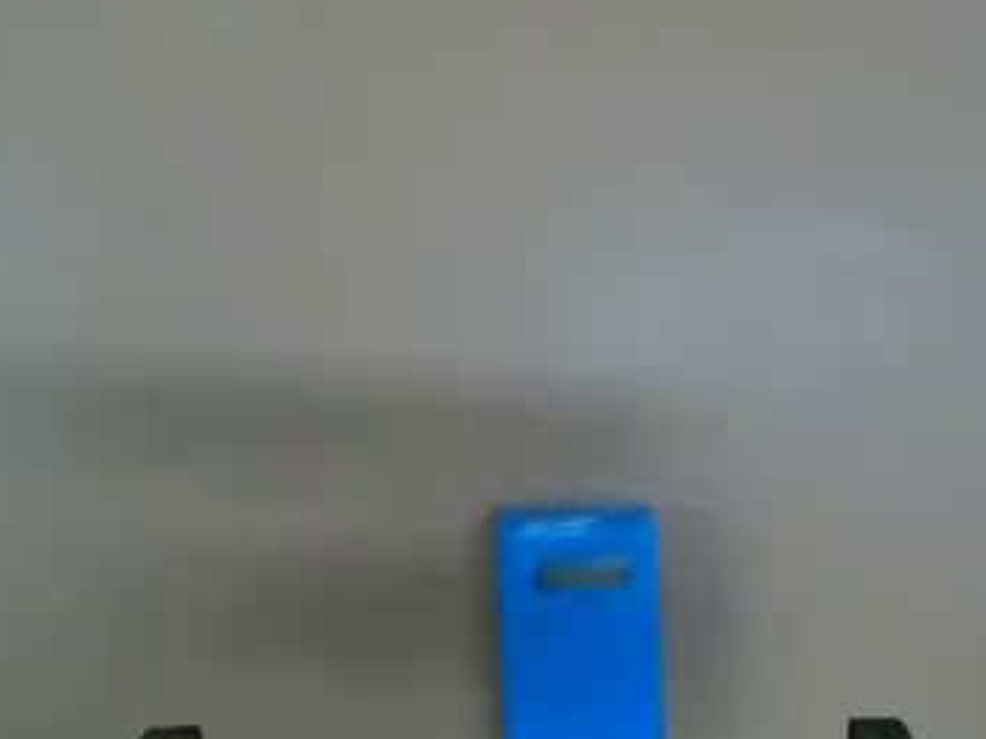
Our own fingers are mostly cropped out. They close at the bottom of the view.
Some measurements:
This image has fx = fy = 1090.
In 3D, how far are the fingertips from the eraser, in millimeters? Answer: approx. 202mm
